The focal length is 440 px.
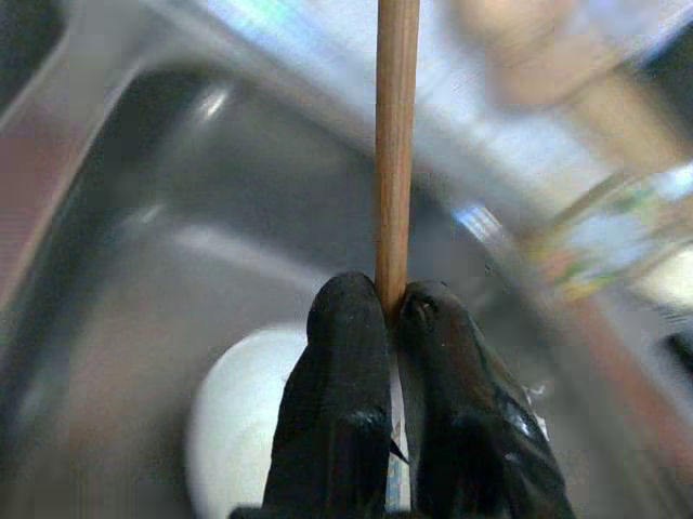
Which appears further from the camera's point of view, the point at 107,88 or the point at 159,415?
the point at 159,415

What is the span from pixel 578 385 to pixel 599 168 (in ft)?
0.978

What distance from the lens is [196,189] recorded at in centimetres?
31.0

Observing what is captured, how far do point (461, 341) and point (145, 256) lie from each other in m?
0.284

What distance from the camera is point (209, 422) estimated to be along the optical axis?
9.82 inches

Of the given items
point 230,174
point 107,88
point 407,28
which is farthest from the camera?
point 230,174

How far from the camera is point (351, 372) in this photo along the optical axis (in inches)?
2.54

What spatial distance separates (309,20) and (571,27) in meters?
0.225

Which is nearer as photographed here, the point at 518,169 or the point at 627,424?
the point at 627,424

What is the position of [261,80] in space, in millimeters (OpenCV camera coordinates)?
(-61, -124, 299)

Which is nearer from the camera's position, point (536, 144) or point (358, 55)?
point (358, 55)

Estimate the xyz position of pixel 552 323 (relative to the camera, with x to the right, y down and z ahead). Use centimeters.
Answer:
(17.1, 5.3, 36.8)

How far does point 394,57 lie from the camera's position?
0.263ft

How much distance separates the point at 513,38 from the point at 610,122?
183 mm

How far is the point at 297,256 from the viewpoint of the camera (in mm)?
398

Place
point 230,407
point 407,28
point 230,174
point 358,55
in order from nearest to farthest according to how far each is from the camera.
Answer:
point 407,28, point 230,407, point 230,174, point 358,55

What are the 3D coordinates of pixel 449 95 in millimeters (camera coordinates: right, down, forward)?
(97, -161, 423)

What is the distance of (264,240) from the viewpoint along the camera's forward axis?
37.7cm

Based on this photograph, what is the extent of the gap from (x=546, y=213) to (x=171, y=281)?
1.279ft

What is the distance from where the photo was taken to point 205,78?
0.849ft

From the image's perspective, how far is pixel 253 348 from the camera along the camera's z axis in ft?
0.989

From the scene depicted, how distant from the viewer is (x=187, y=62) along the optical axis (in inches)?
10.09

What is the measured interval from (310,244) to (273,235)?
1.38 inches
